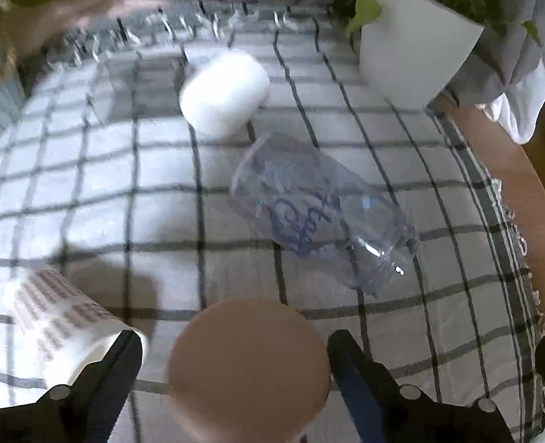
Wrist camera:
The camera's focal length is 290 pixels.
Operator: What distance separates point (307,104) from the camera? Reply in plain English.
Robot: About 11.9 inches.
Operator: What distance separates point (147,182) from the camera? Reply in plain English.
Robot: About 9.4 inches.
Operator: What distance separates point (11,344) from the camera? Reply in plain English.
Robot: About 6.1 inches.
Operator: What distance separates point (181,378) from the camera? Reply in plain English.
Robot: About 3.3 inches.
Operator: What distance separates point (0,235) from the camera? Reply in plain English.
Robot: About 7.7 inches.
